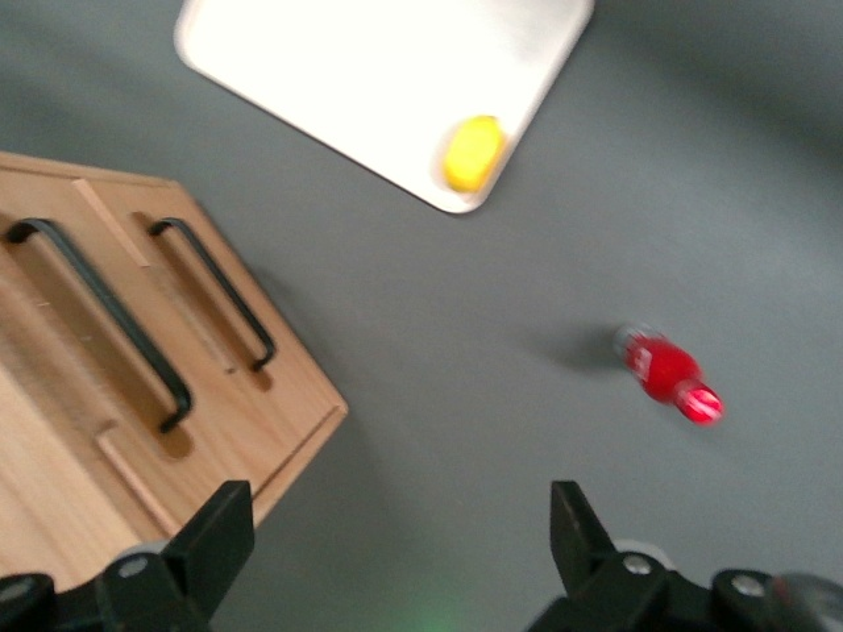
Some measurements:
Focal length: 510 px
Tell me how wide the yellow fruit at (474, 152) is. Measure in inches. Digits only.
2.1
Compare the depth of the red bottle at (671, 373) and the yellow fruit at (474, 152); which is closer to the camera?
red bottle
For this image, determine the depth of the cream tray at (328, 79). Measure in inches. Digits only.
21.9
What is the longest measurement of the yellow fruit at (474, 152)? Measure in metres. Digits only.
0.082
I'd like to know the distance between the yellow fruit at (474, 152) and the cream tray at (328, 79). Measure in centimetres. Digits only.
18.9
